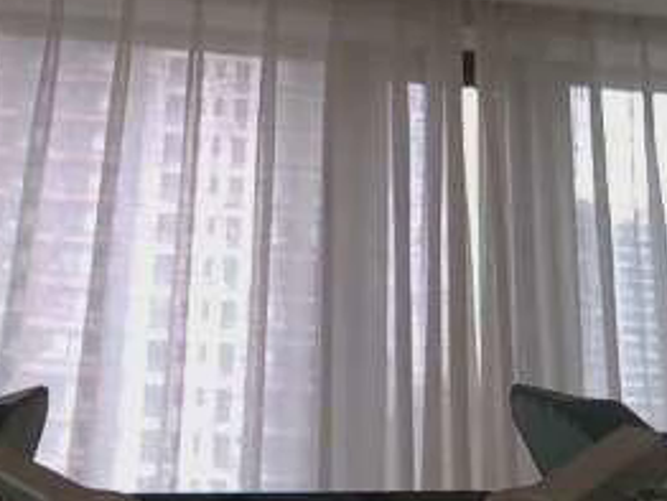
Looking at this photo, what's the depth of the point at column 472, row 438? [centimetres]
About 254.1cm

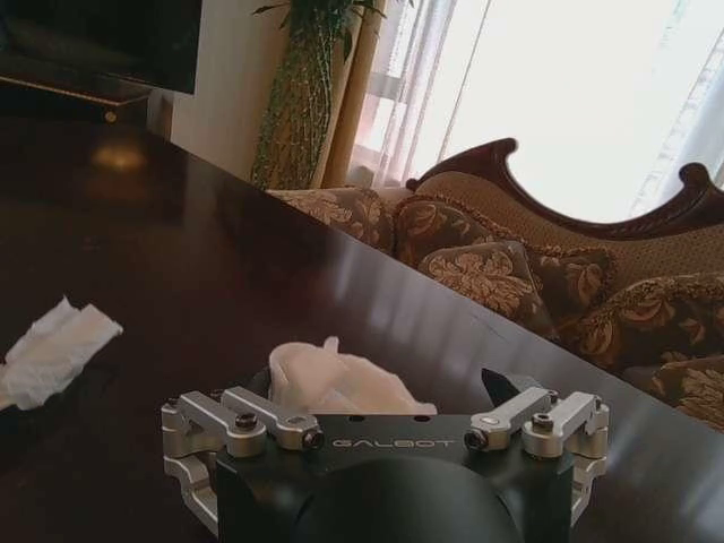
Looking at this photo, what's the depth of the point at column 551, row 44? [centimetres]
About 189.6cm

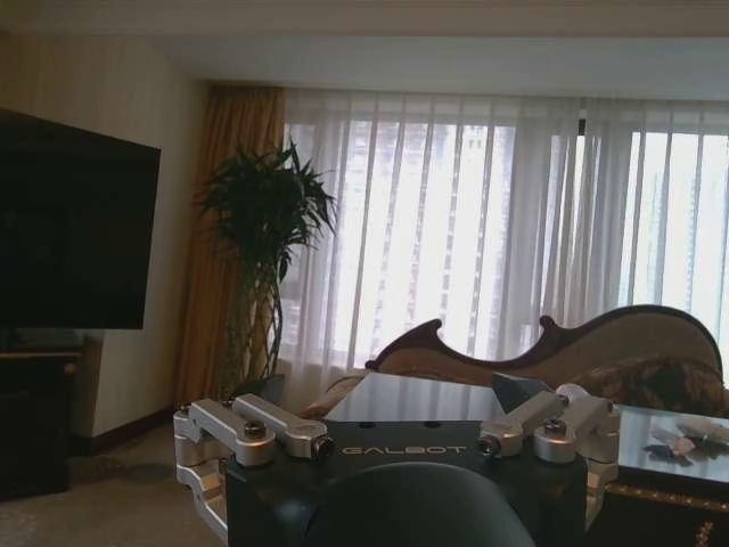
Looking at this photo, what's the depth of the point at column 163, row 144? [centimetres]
About 261.6cm

